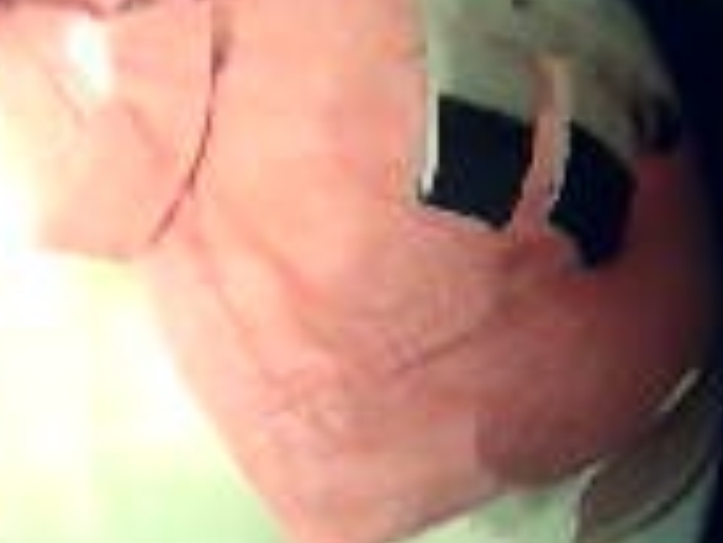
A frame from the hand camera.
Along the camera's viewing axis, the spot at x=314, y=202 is 15.3 cm out.
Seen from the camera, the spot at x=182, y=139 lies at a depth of 15.0 cm.
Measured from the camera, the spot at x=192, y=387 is 15.3 cm away.
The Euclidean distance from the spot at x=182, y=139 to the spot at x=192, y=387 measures 10.0 cm.
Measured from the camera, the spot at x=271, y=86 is 15.0 cm away.
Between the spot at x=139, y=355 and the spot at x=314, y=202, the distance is 10.3 cm.
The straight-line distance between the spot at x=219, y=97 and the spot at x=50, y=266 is 11.6 cm.
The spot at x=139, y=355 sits 16.7 cm from the camera.
